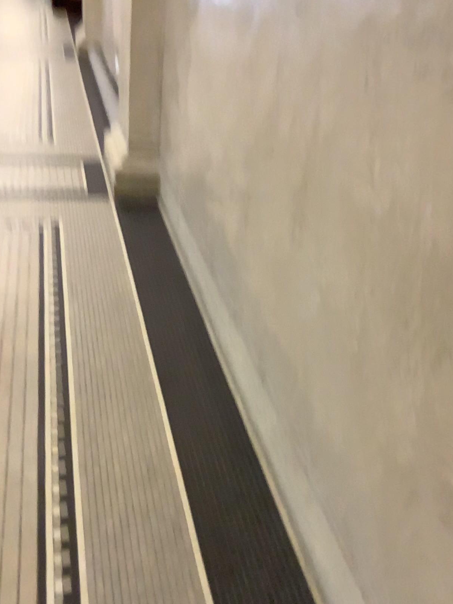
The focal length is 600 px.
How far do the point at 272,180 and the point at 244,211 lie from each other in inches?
10.9

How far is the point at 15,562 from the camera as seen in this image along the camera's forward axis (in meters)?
1.54

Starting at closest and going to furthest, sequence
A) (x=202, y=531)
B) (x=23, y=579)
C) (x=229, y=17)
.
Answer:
1. (x=23, y=579)
2. (x=202, y=531)
3. (x=229, y=17)

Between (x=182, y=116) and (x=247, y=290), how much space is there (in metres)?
1.28

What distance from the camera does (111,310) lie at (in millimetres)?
2629

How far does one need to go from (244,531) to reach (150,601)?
34 cm

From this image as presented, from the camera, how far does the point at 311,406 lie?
1.53 metres

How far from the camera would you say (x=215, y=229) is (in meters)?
2.37

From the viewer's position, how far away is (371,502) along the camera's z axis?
125cm

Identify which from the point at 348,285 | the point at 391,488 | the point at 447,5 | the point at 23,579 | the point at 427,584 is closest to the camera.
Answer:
the point at 447,5

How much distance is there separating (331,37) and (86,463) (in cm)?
138

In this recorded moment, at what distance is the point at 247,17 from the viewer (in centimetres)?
193

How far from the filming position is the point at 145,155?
142 inches

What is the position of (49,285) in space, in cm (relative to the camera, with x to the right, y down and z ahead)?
(-81, -8, 276)

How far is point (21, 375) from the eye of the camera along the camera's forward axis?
2183 millimetres

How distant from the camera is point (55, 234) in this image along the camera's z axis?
324 centimetres

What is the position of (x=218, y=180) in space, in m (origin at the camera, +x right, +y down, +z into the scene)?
(-0.03, -0.46, 2.31)

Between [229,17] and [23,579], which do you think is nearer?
[23,579]

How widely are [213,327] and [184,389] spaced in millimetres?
355

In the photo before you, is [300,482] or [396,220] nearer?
[396,220]

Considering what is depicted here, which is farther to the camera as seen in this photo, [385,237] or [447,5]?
[385,237]

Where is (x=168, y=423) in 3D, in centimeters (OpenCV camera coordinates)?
(-20, 42, 205)

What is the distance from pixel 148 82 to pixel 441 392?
2.99 metres
